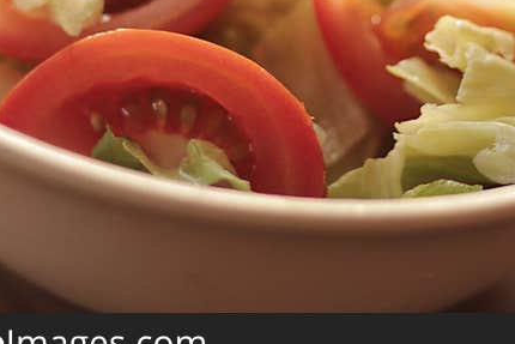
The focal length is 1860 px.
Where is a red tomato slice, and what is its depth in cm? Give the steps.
Pixel: (170, 107)
Edges: (26, 76), (316, 138)
Size in pixels = sqrt((316 - 26)^2 + (138 - 76)^2) = 297 px
Actual size ≈ 4.9 cm
Depth = focal length * actual size / size in pixels = 1860 * 4.9 / 297 = 30.7 cm
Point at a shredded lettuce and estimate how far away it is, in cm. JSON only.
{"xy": [490, 122], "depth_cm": 31.7}
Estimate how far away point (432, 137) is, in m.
0.315
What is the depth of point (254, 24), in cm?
34.5
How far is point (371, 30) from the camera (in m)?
0.336
